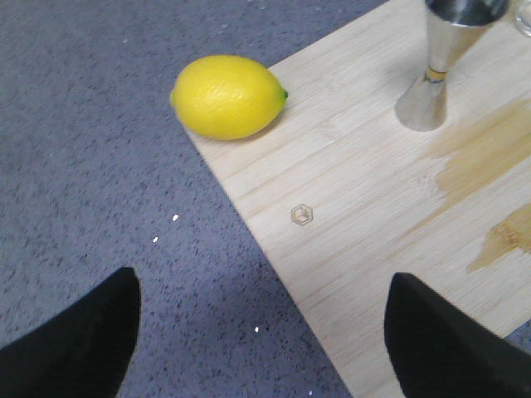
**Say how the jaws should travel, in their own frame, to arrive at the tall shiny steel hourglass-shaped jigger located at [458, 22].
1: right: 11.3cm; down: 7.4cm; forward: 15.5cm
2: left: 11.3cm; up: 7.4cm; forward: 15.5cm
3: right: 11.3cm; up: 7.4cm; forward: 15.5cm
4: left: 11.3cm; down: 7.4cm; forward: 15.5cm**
3

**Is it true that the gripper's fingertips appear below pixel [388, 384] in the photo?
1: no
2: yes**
1

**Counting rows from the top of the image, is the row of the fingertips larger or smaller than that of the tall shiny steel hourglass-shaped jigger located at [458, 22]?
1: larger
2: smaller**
1

